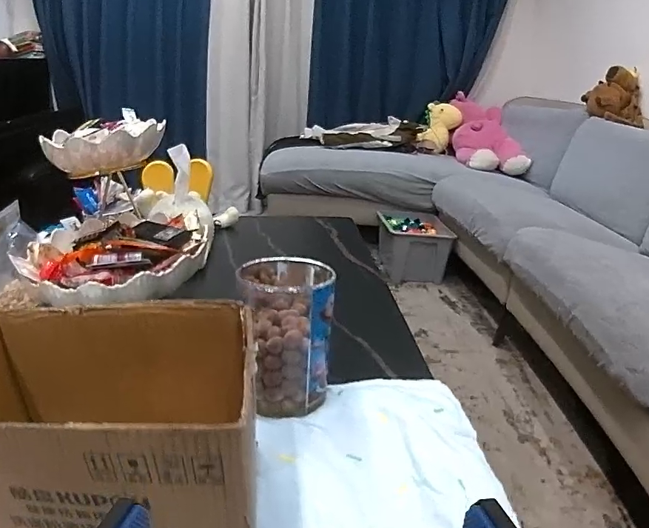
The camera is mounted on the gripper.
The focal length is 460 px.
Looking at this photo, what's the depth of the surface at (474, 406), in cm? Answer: I'd say 109.3 cm.
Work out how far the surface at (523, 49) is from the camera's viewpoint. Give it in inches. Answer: About 100.5 in from the camera.
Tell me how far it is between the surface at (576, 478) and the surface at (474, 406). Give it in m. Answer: Approximately 0.328 m.
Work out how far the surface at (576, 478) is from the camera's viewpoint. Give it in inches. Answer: Close to 33.8 in.
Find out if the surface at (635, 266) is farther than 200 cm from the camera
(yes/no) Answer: no
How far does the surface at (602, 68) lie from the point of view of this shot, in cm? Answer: Roughly 188.5 cm.
